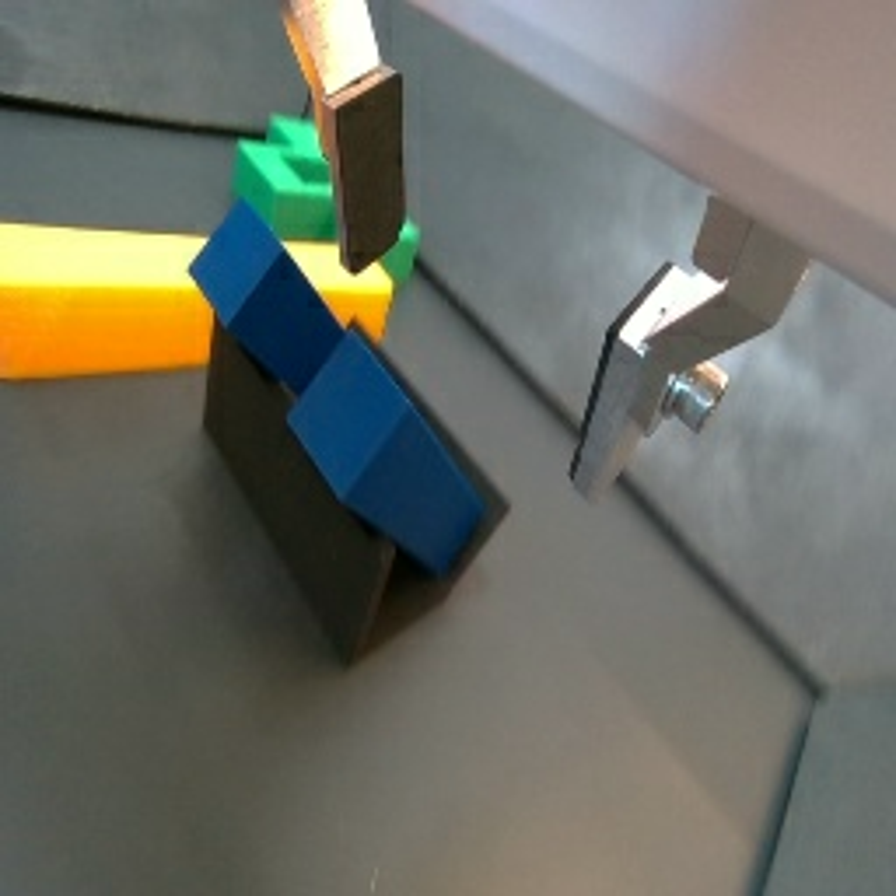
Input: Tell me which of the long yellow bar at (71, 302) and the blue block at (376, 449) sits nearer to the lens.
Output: The blue block
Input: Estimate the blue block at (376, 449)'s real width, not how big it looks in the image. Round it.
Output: 3cm
